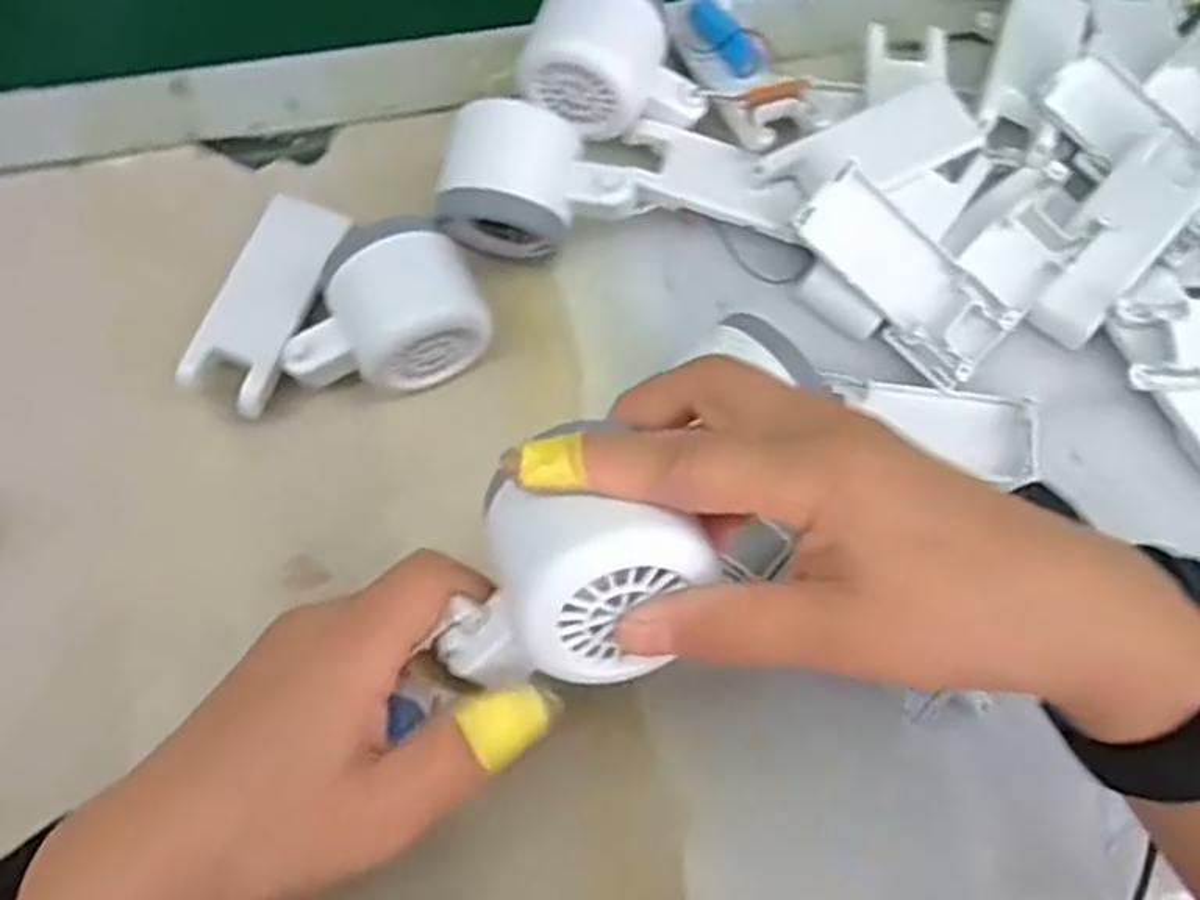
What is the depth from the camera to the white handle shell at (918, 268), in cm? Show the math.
Opposite edges: (809, 199), (985, 357)
Actual span across the line of sight ≈ 10.5 cm
Span in pixels = √((985 - 809)² + (357 - 199)²) = 237 px
Focal length ≈ 950 px
Depth = focal length · actual span / span in pixels = 950 · 10.5 / 237 = 42.1 cm
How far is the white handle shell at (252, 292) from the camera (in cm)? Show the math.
Opposite edges: (338, 212), (238, 413)
Actual span across the line of sight ≈ 10.0 cm
Span in pixels = √((338 - 238)² + (413 - 212)²) = 225 px
Depth = focal length · actual span / span in pixels = 950 · 10.0 / 225 = 42.2 cm
